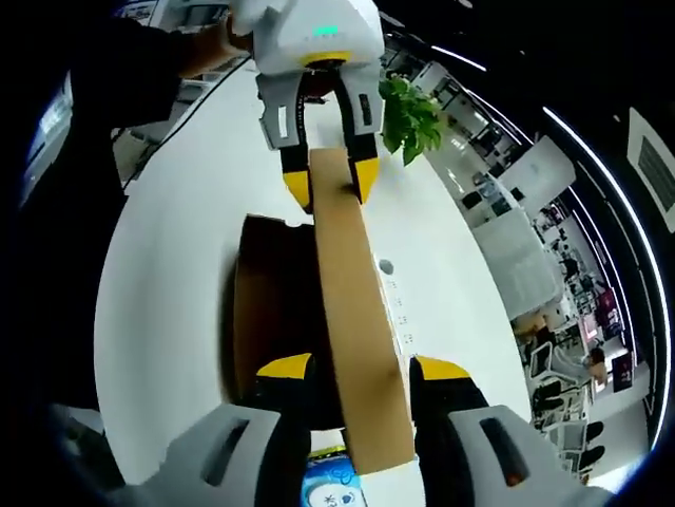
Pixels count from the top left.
Operator: the depth at pixel 542,221? Answer in a sentence.
Robot: The depth is 357.3 cm.
Operator: the depth at pixel 486,351? Answer in a sentence.
Robot: The depth is 55.1 cm.
Operator: the depth at pixel 488,113? Answer in a sentence.
Robot: The depth is 408.4 cm.
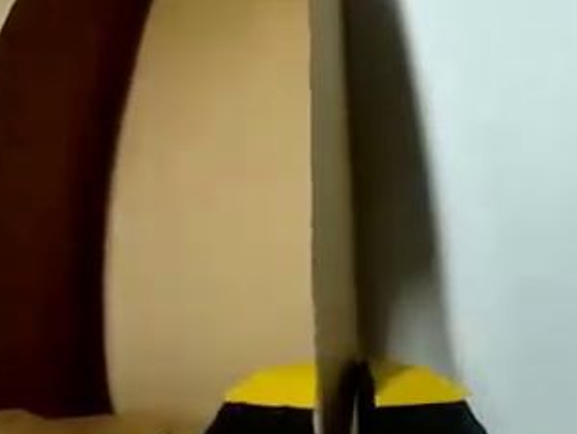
Operator: the depth at pixel 138,169? Answer in a sentence.
Robot: The depth is 21.1 cm.
Operator: the depth at pixel 153,387? Answer in a sentence.
Robot: The depth is 17.9 cm.
Operator: the depth at pixel 167,163? Answer in a sentence.
Robot: The depth is 20.5 cm.
